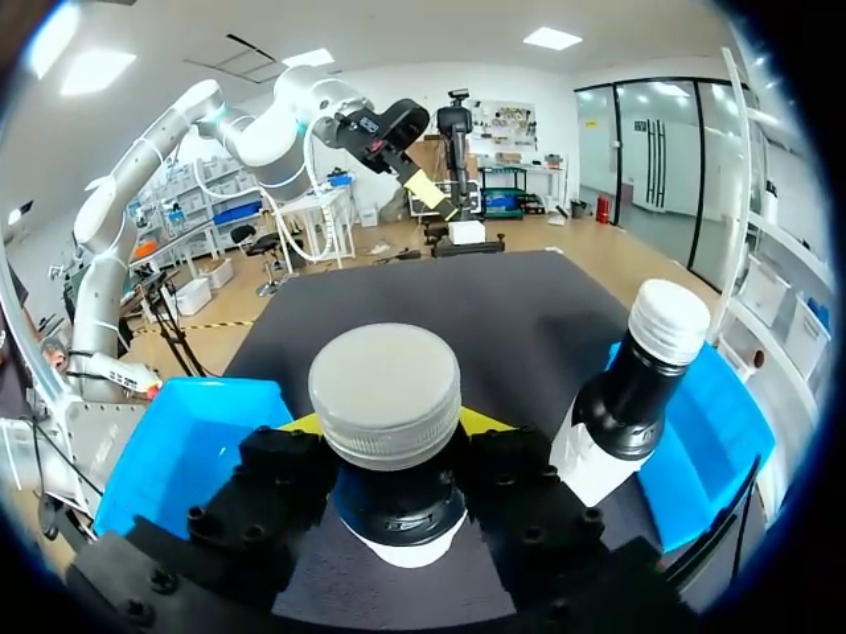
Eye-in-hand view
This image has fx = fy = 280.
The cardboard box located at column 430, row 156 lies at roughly 3.490m from the camera.
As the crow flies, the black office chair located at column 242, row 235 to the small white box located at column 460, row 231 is 1.983m.
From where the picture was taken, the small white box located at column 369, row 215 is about 3.803m away.
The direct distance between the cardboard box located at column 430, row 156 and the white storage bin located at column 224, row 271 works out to 3.045m.
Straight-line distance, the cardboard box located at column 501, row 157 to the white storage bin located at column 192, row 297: 4.478m.
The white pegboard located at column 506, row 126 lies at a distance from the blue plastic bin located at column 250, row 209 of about 4.082m.
